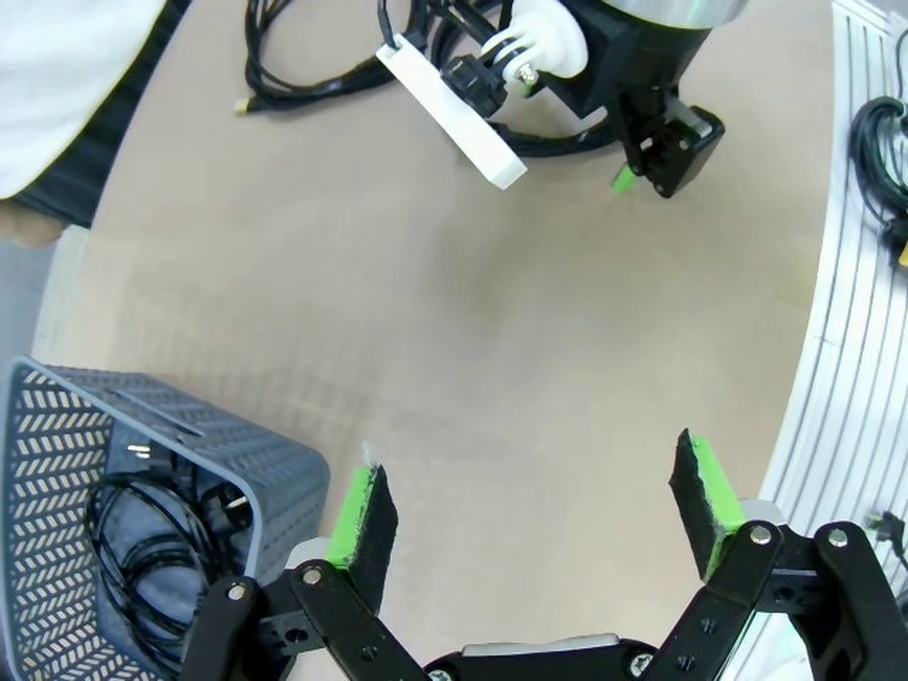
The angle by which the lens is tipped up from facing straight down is 7°.
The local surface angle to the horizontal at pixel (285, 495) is 84°.
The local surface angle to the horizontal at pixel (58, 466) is 88°.
